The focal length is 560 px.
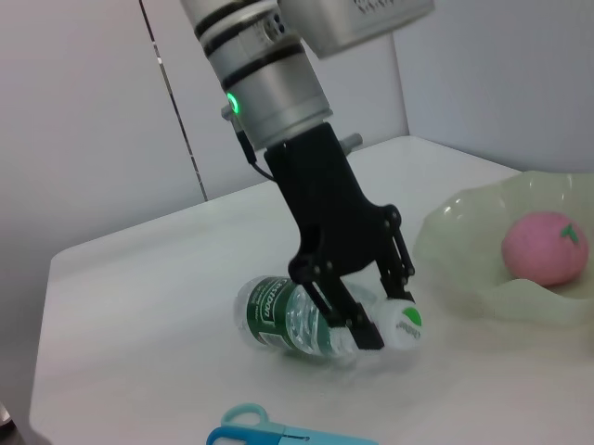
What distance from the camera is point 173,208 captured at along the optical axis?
895 mm

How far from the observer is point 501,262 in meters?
0.515

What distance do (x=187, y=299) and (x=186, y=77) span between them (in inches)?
15.08

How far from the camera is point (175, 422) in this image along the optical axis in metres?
0.436

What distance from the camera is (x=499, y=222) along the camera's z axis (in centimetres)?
54.8

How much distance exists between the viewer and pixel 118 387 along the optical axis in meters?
0.494

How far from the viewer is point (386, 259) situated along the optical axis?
378mm

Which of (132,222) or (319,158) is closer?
(319,158)

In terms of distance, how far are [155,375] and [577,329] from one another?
34.8 cm

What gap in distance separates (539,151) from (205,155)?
0.485 meters

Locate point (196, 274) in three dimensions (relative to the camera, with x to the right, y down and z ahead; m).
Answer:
(-0.125, 0.060, 0.657)

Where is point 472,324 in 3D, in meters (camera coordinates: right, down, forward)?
(0.139, 0.082, 0.463)

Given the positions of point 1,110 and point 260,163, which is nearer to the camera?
point 1,110

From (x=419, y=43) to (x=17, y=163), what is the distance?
1.964 ft

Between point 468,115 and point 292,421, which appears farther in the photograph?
point 468,115

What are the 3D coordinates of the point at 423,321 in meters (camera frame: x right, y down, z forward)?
(0.103, 0.083, 0.482)

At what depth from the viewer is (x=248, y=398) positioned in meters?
0.442

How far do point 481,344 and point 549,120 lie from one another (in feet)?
1.092

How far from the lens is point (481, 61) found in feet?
2.375

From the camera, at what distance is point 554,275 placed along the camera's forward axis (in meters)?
0.458

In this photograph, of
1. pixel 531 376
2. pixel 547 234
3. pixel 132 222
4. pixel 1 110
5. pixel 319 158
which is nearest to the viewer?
pixel 319 158

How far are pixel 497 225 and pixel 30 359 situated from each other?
0.727 m

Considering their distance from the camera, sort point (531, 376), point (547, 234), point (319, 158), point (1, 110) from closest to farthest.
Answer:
point (319, 158) → point (531, 376) → point (547, 234) → point (1, 110)
